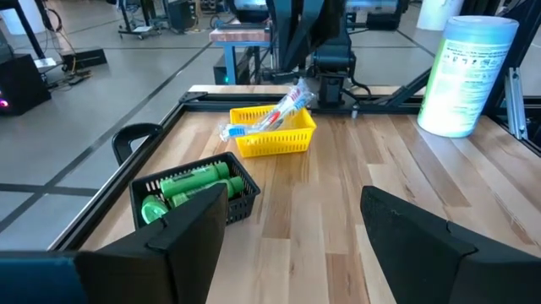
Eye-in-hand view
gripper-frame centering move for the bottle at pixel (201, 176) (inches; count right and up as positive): [-4, -4]
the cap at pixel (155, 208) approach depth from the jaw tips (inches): 7
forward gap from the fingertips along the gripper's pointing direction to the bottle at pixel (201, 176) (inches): 10
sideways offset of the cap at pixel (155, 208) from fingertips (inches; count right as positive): -6
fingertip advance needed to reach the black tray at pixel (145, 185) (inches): 10
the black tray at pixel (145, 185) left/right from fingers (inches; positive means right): -8
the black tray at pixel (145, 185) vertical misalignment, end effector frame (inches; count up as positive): -5
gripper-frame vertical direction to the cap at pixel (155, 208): down
